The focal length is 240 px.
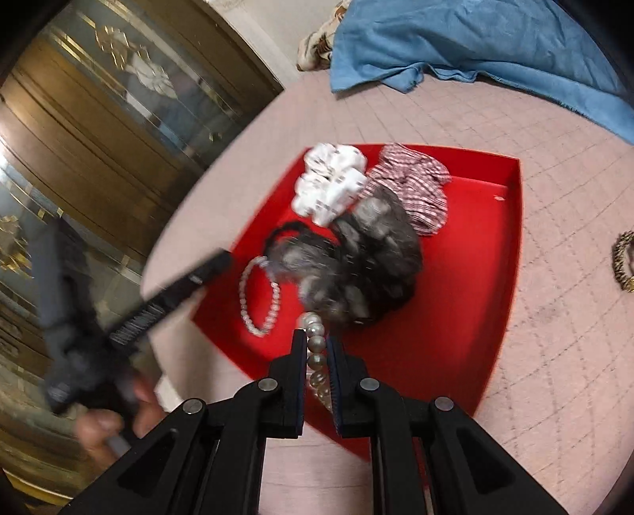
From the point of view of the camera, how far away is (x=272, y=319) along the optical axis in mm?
201

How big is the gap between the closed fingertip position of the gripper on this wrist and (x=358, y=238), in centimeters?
6.6

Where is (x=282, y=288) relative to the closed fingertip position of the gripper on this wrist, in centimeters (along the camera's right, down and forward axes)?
(-2.8, -2.4, 8.5)

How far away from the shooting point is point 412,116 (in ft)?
0.853

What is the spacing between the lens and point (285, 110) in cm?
48.7

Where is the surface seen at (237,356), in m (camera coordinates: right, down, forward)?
(-0.059, 0.066, 0.179)

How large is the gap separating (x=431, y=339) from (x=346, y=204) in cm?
13.2

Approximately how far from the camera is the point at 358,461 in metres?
0.121

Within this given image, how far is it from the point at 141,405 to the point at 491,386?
22.6 centimetres

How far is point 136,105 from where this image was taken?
54.2 centimetres

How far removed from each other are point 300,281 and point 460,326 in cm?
10.9

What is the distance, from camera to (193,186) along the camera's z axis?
84.7cm

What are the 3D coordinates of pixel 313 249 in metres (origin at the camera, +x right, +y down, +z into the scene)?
(0.000, -0.016, 0.155)

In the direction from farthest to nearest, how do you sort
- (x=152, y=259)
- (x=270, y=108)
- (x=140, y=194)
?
(x=140, y=194) > (x=270, y=108) > (x=152, y=259)

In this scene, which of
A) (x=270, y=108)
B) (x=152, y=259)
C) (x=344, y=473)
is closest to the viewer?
(x=344, y=473)

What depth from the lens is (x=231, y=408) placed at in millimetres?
62

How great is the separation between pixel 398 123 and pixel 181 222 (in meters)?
0.465

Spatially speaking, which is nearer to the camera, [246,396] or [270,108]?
[246,396]

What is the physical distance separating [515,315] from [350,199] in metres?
0.162

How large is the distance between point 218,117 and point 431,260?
101.0 centimetres

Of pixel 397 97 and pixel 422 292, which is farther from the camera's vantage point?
pixel 397 97

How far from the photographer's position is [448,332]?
0.136 meters

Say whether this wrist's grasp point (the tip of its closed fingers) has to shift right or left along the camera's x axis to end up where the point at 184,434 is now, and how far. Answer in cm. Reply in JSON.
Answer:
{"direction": "left", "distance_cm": 3.6}

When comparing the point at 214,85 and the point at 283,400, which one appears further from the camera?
the point at 214,85

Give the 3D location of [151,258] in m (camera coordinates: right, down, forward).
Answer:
(-0.402, -0.039, 0.511)

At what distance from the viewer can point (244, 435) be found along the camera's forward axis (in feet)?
0.169

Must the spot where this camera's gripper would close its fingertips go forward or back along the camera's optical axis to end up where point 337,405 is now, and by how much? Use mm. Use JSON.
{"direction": "back", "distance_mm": 59}
